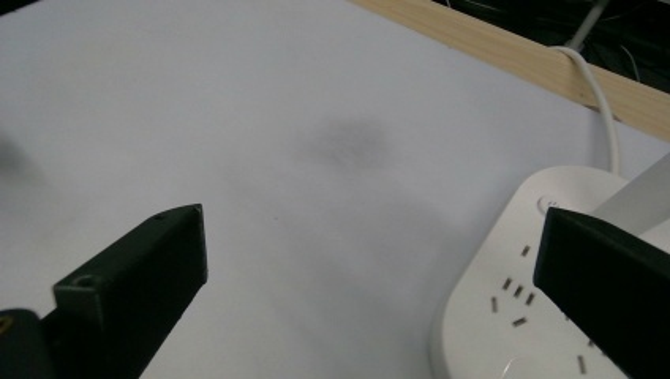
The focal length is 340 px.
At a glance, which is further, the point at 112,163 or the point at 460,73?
the point at 460,73

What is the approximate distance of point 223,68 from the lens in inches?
12.83

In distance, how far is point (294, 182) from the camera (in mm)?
254

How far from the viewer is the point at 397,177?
254 millimetres

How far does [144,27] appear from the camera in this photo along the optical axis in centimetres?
36.6

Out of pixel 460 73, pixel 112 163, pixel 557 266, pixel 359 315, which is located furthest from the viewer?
pixel 460 73

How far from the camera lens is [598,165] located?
0.844 feet

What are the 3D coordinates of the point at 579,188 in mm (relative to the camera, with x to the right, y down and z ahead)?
(153, 0, 213)

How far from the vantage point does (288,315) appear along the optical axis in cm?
20.4

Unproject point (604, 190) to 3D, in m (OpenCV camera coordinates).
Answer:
(0.169, 0.001, 0.213)

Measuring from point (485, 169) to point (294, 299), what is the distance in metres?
0.17

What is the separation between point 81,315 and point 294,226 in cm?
18.5

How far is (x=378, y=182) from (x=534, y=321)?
0.13 m

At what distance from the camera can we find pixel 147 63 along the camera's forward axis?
33.2cm

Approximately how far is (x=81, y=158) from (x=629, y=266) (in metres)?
0.33

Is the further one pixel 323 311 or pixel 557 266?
pixel 323 311

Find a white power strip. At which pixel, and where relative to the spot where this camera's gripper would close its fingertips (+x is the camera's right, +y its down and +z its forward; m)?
(506, 315), offset (0.078, 0.057, 0.060)

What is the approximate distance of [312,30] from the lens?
1.166ft
